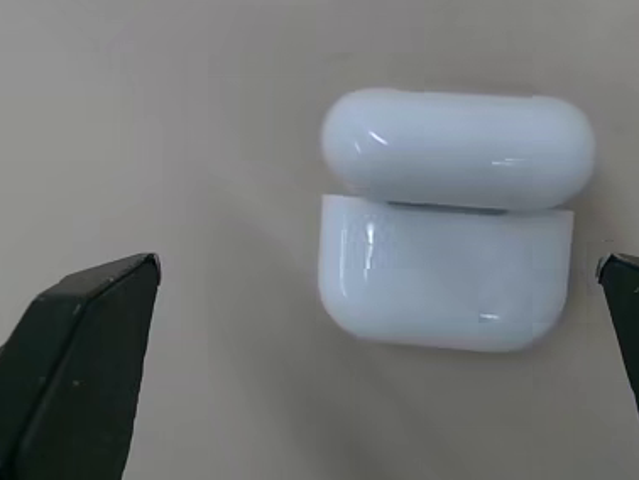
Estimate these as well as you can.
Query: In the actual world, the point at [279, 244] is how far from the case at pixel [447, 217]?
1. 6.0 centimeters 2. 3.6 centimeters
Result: 2
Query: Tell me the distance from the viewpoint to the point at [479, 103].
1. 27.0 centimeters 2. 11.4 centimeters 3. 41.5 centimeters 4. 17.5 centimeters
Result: 2
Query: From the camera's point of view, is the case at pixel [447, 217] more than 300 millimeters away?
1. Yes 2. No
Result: 2
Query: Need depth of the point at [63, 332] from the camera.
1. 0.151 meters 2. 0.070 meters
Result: 2
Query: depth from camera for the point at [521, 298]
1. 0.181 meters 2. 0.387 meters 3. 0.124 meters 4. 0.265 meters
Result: 3
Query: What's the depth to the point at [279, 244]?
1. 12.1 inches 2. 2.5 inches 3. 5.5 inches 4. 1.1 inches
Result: 3
